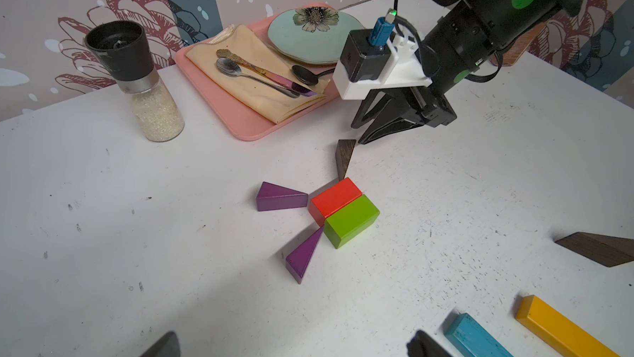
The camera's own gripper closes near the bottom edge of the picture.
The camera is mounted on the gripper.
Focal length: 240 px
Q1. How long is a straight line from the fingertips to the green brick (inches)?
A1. 8.0

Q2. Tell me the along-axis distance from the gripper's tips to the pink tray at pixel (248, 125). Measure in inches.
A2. 13.0

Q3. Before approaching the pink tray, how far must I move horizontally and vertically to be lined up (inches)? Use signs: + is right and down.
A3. (-2.8, -0.9)

